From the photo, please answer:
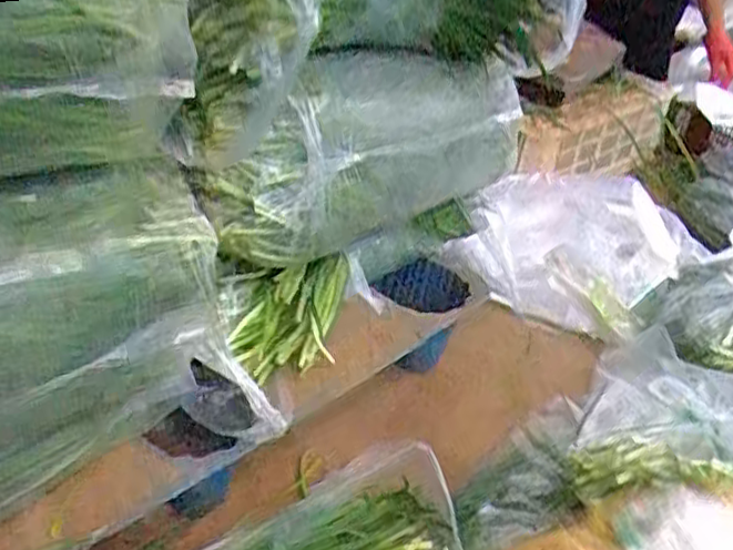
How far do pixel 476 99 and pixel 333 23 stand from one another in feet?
0.96

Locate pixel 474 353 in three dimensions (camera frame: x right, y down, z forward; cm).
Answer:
(16.8, 12.2, 118.1)

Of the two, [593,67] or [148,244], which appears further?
[593,67]

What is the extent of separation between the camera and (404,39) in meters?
0.90

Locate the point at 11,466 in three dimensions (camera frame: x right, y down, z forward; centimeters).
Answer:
(-31.6, 17.0, 67.5)

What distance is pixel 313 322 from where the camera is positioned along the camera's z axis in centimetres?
89.4

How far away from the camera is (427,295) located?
125.4cm

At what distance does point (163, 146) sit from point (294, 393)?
33.0cm

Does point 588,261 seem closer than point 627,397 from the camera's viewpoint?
No

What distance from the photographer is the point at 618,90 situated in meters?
1.69

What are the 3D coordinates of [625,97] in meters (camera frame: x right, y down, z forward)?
(0.583, -0.400, 1.703)

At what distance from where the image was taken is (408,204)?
36.63 inches

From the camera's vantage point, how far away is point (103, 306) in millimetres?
602

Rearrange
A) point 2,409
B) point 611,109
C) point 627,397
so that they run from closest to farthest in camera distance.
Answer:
point 2,409
point 627,397
point 611,109

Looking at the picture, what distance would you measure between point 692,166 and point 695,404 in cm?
111.9

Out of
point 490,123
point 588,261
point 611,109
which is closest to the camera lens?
point 490,123

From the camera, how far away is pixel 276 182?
2.524 ft

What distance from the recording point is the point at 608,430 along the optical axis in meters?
0.83

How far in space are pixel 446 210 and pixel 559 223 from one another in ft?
1.24

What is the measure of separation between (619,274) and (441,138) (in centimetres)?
45.7

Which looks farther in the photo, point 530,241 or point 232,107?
point 530,241

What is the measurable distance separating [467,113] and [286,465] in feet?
1.65

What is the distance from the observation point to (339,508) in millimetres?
774
